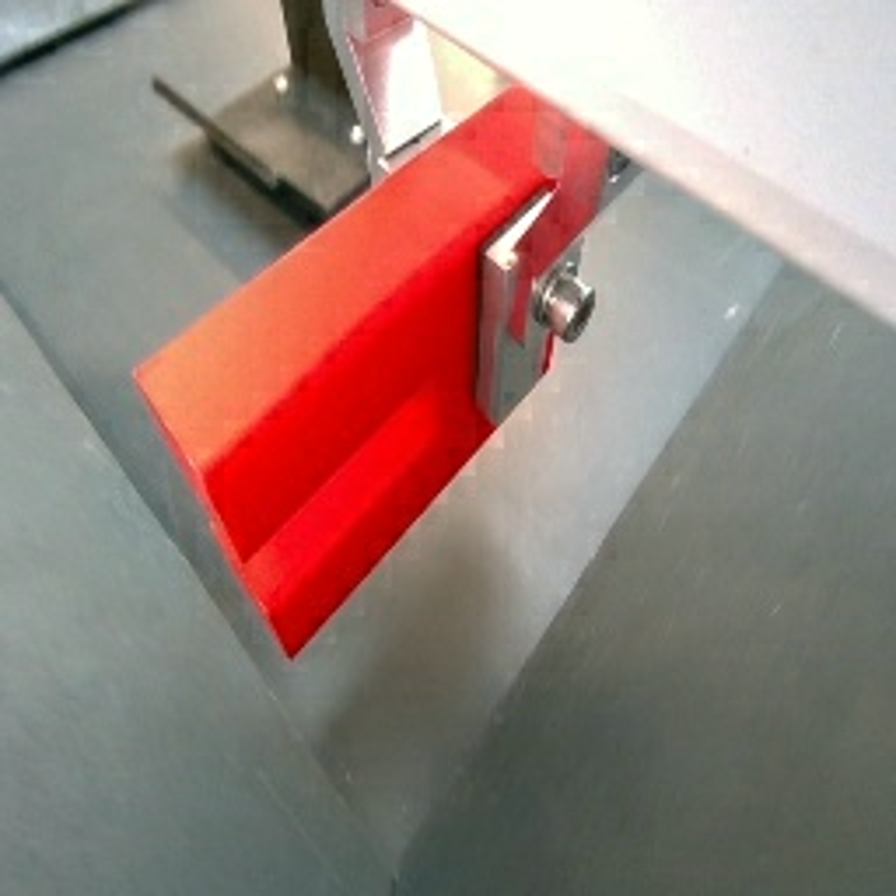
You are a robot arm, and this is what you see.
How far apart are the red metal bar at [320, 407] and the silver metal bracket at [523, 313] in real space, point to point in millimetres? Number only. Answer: 44
